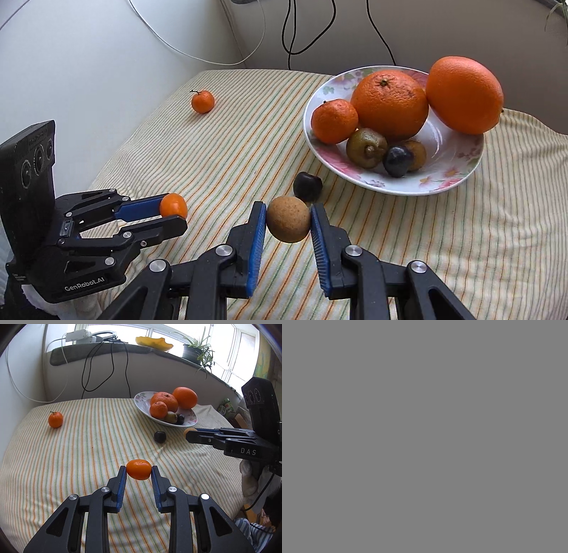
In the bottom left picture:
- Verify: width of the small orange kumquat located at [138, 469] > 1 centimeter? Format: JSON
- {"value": true}
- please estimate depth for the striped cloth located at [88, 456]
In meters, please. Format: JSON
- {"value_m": 0.164}
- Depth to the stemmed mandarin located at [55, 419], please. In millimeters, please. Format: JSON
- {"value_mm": 178}
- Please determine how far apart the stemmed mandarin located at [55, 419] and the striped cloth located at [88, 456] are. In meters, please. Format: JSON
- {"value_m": 0.118}
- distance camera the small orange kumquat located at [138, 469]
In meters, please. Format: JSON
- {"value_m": 0.109}
